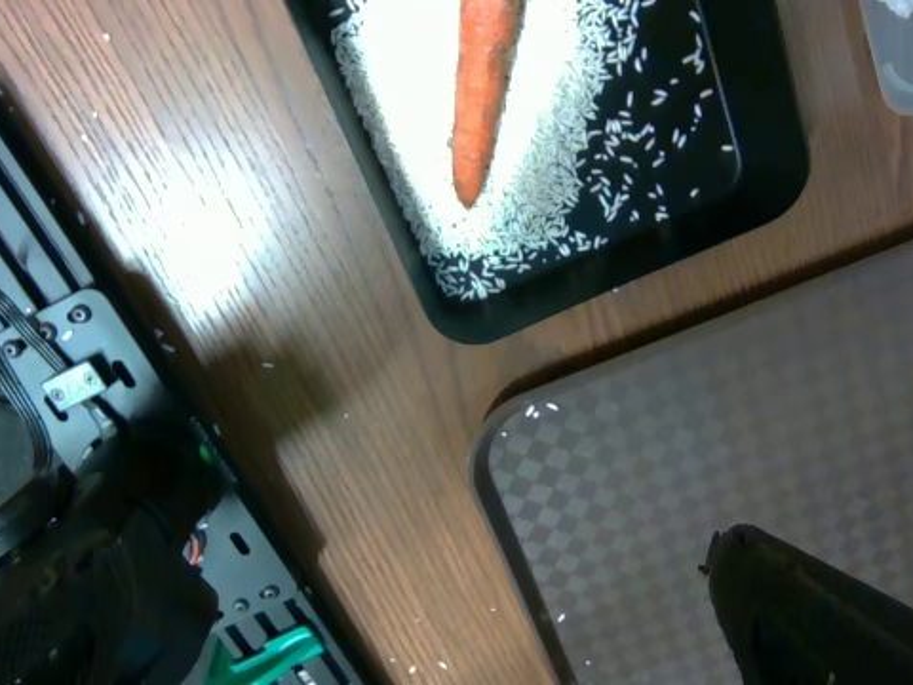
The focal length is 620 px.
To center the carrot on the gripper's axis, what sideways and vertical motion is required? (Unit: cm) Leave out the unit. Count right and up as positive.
(+3.0, +6.6)
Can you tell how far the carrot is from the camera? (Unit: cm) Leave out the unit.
27.0
